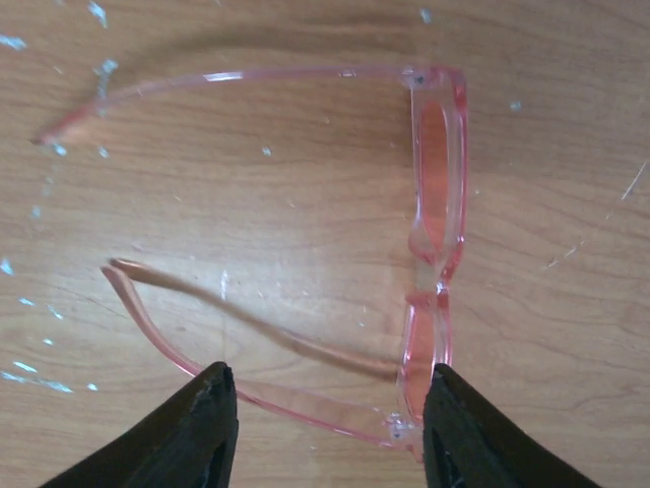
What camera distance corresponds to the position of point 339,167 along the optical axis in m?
0.157

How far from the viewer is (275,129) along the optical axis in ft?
0.497

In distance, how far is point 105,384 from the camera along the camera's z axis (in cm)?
18.9

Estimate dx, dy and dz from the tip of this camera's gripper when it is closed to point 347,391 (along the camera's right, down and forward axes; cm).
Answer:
(1.0, 4.0, 9.7)

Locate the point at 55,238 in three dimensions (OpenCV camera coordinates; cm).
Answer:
(-11.2, -0.2, 16.4)

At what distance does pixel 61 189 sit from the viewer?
0.517 feet

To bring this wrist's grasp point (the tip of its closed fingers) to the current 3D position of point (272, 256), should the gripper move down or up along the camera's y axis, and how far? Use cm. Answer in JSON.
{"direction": "up", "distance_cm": 2.6}

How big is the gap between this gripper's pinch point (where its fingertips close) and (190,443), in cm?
3.7

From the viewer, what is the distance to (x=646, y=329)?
184 mm

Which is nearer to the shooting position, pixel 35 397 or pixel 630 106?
pixel 630 106

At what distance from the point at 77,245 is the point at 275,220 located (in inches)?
3.32

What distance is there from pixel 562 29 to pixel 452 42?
40mm

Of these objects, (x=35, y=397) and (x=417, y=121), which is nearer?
(x=417, y=121)

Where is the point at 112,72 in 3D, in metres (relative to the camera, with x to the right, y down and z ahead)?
(-0.078, -0.062, 0.144)

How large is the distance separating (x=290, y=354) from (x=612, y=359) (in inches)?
6.08

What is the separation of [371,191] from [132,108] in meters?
0.096

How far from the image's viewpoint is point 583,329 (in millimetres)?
183

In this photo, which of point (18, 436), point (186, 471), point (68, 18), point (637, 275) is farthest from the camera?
point (18, 436)

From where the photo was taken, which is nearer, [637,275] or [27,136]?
[27,136]

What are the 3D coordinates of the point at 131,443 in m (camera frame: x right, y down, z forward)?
(-0.029, 0.030, 0.058)

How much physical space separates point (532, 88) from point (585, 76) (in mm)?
20

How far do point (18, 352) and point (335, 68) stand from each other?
0.621 feet

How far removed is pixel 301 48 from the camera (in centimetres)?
14.2

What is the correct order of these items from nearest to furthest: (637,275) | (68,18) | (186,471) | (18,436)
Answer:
(186,471)
(68,18)
(637,275)
(18,436)

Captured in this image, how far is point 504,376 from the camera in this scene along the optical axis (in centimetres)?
19.1

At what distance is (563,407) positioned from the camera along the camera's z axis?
0.649ft

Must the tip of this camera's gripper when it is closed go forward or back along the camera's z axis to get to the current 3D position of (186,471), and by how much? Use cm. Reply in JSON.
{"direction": "back", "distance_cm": 2.6}
